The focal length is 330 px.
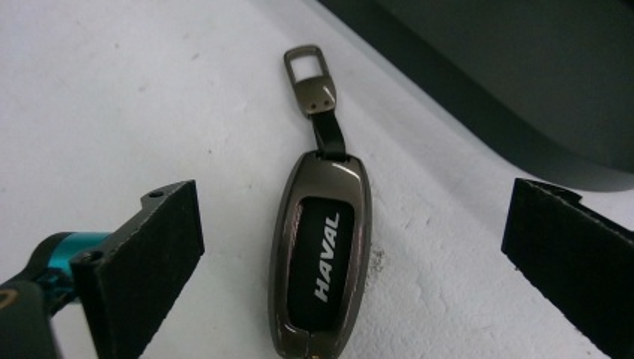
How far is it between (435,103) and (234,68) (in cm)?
11.0

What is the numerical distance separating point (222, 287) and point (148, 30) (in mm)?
145

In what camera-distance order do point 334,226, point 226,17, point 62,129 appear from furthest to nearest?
point 226,17 → point 62,129 → point 334,226

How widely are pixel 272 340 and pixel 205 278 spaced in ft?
0.135

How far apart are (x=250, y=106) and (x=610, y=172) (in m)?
0.167

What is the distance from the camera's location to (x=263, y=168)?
0.161 meters

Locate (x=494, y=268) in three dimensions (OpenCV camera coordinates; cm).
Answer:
(8.3, 4.2, 15.1)

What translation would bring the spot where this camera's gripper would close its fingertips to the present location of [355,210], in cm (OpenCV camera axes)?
(0.8, 0.7, 2.6)

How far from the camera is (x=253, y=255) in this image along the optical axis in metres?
0.149

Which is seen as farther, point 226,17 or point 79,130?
point 226,17

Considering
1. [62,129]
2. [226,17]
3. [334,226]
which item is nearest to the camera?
[334,226]

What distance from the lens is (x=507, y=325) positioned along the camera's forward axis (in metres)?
0.144

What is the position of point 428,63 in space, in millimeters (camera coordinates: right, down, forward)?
(54, -56, 156)

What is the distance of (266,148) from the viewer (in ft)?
0.536

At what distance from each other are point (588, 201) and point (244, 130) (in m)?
0.176

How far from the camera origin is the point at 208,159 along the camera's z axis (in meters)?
0.161

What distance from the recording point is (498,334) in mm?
143

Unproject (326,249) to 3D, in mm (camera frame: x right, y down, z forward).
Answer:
(4, 30, 139)

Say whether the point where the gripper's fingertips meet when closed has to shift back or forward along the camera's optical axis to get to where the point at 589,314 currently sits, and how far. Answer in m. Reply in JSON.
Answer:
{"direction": "back", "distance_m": 0.043}

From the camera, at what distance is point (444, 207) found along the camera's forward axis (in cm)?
15.9

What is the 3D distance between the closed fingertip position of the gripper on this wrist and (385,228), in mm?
51

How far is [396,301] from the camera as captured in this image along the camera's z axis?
14.5 centimetres

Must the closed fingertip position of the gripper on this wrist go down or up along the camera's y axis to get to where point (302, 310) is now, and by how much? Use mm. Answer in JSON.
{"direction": "down", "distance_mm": 47}

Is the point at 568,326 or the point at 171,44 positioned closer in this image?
the point at 568,326

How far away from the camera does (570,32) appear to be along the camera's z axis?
0.186 metres

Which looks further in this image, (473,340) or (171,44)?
(171,44)

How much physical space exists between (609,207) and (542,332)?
73 millimetres
